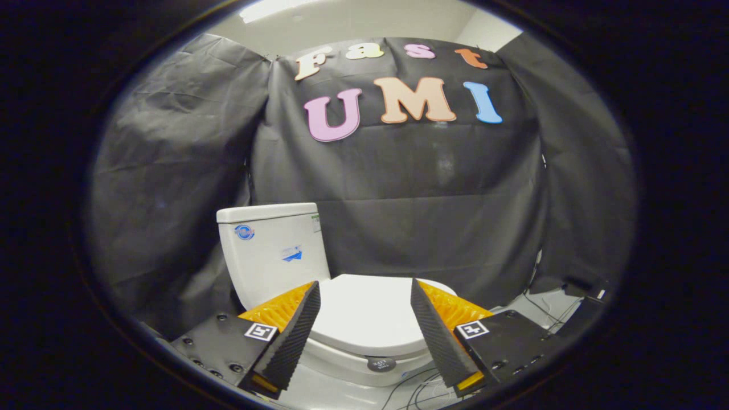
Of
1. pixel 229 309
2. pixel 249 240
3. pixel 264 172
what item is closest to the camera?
pixel 249 240

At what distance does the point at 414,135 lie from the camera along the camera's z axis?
71.0cm

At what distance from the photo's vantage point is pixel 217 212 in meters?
0.36

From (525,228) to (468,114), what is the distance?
2.218 ft

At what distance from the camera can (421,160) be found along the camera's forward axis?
726 millimetres

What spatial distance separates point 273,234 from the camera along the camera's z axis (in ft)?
1.51

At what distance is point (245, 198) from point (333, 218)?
436 mm

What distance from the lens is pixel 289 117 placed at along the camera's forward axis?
0.78 m

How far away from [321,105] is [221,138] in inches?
19.73

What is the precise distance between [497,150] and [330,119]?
0.79m

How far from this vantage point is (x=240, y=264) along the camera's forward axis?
36.0cm

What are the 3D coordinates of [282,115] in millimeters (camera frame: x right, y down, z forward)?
(-461, -591, 784)

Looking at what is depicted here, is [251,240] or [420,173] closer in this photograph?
[251,240]

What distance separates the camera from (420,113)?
68.0 cm

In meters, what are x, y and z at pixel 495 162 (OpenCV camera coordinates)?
(0.571, -0.263, 0.679)

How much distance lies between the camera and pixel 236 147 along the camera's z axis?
63.4 centimetres

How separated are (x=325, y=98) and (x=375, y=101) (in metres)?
0.26

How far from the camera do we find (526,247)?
0.67m

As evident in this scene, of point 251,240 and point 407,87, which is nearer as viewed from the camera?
point 251,240

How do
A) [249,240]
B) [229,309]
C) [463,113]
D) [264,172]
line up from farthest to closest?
[264,172] → [463,113] → [229,309] → [249,240]

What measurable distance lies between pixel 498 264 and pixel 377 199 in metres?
0.67

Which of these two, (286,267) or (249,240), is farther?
(286,267)

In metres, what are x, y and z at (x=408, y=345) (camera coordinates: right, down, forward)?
(0.067, 0.262, 0.236)
